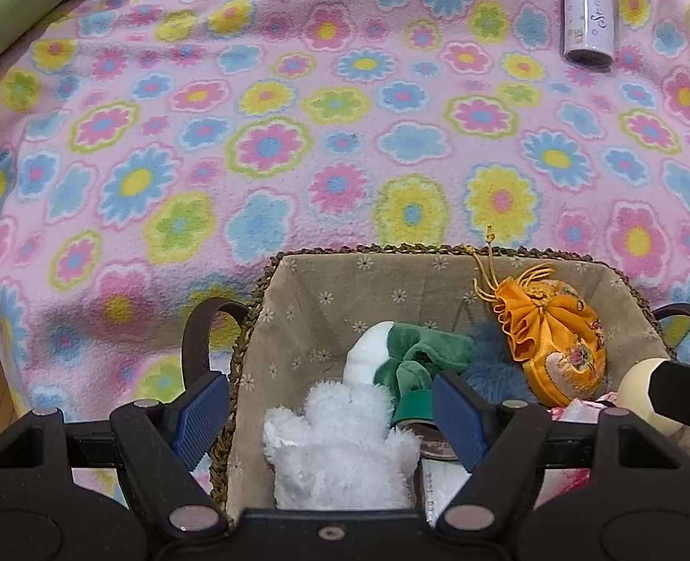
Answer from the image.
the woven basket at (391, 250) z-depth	11.4 inches
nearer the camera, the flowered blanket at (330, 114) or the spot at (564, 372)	the spot at (564, 372)
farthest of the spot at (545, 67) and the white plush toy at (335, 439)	the spot at (545, 67)
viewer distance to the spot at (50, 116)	15.4 inches
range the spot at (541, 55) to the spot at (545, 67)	1.4 inches
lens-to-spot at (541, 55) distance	18.9 inches
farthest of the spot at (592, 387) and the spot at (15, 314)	the spot at (15, 314)
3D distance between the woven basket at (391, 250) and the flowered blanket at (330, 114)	6.6 inches
